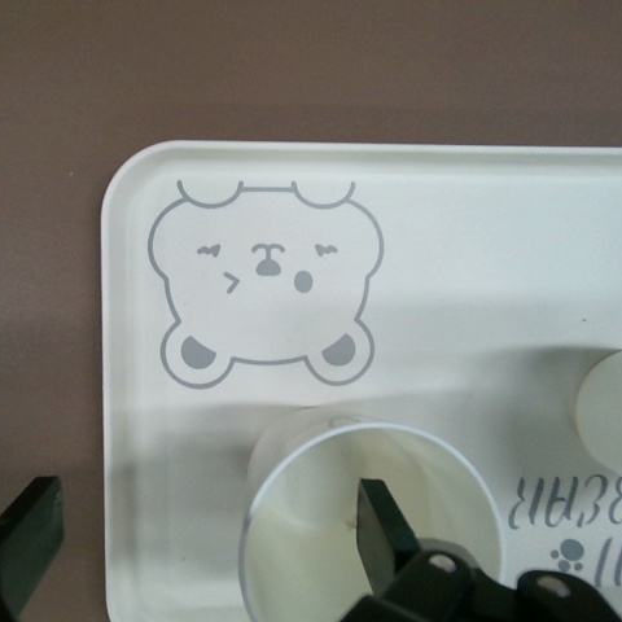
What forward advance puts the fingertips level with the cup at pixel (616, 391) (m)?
About 0.048 m.
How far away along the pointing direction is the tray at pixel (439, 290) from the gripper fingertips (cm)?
About 6.9 cm.
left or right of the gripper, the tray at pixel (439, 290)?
Right.
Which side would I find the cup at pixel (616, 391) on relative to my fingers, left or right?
Right.
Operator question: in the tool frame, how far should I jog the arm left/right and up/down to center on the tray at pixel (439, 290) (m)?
Right by 0.100 m, up by 0.068 m.
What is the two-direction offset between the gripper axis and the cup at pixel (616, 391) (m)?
Right by 0.168 m, up by 0.026 m.
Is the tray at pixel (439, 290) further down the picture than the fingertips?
No.
